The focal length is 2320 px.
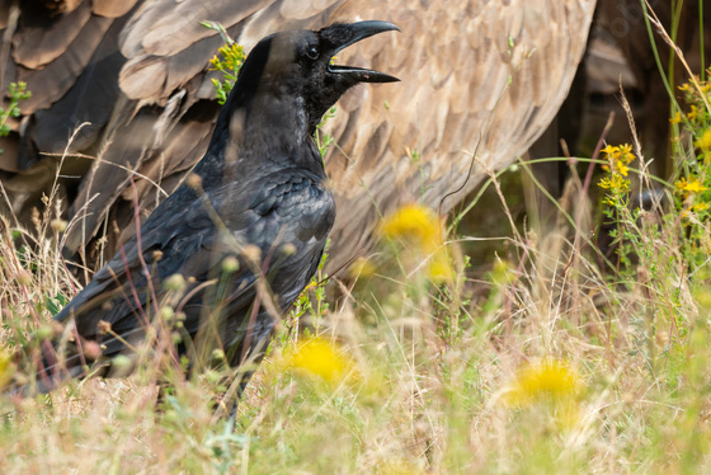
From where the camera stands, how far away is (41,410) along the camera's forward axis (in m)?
4.63

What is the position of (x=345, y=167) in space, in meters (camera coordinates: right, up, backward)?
(-0.03, 0.21, -6.83)

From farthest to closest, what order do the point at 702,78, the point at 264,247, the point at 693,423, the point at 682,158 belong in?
the point at 702,78
the point at 682,158
the point at 264,247
the point at 693,423

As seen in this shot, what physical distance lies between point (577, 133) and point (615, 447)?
4.87 metres

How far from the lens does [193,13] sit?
6.81m

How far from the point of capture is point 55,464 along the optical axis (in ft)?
12.4

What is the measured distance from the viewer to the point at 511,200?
9235mm

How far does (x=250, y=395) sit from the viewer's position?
18.3 feet

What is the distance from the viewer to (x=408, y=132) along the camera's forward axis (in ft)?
23.0

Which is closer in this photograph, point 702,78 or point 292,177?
point 292,177

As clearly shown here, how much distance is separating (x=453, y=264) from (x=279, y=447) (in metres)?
2.15

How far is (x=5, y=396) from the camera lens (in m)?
4.19

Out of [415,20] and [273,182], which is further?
[415,20]

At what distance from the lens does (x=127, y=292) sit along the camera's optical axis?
4.69m

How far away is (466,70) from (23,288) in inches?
81.8

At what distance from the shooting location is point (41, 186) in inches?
299

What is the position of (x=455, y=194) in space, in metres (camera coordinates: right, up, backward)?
(0.31, 0.13, -7.12)

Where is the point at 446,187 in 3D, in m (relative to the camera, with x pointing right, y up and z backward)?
(0.28, 0.15, -7.09)

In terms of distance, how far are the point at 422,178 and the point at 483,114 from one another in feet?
1.70

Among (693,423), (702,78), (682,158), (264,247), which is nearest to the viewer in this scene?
(693,423)

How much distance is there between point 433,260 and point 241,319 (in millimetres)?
977

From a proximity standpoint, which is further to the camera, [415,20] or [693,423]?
[415,20]

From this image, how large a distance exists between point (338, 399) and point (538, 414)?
89 cm
